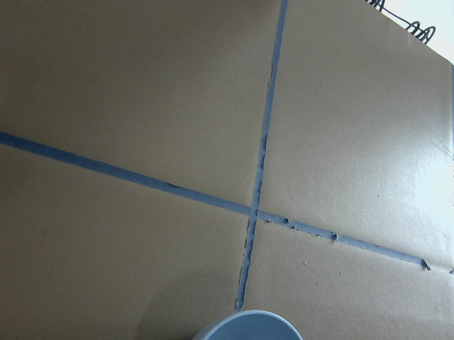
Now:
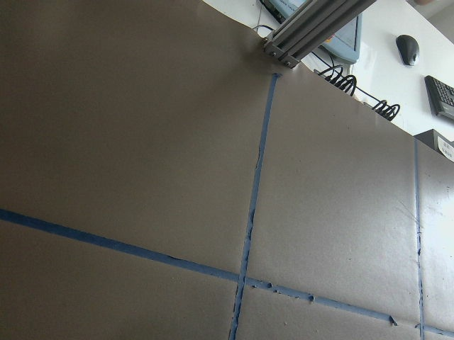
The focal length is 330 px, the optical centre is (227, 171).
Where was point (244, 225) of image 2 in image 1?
[255, 152]
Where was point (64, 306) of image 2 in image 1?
[42, 235]
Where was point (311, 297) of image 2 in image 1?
[333, 236]
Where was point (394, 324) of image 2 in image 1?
[427, 268]
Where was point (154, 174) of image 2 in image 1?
[146, 88]
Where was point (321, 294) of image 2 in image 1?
[345, 233]
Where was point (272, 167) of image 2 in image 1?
[288, 88]
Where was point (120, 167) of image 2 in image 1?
[104, 78]
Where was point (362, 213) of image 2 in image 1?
[392, 146]
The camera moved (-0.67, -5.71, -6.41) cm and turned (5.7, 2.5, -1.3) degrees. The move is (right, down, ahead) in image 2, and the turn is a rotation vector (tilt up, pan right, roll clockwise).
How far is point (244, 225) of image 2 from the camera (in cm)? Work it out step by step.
Same point in image 1: (255, 152)
Lens distortion: small
With the camera's turn undone = (255, 152) rotated by (-5.7, -2.5, 1.3) degrees = (241, 185)
Disparity in y = 185 − 225 = -40 px
Pixels from centre = 185 − 171 = 14 px
Depth = (focal length × move down − pixels from centre × move ahead) ÷ disparity = (330 × (-5.71) − 14 × (-6.41)) ÷ (-40) = (-1884.3 − (-89.74)) ÷ (-40) = -1794.56 ÷ (-40) = 44.9 cm
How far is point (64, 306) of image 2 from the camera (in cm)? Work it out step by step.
Same point in image 1: (42, 235)
Lens distortion: small
With the camera's turn undone = (42, 235) rotated by (-5.7, -2.5, 1.3) degrees = (16, 267)
Disparity in x = 16 − 64 = -48 px
Pixels from centre = 16 − 227 = -211 px
Depth = (focal length × move right − pixels from centre × move ahead) ÷ disparity = (330 × (-0.67) − (-211) × (-6.41)) ÷ (-48) = (-221.1 − 1352.51) ÷ (-48) = -1573.61 ÷ (-48) = 32.8 cm
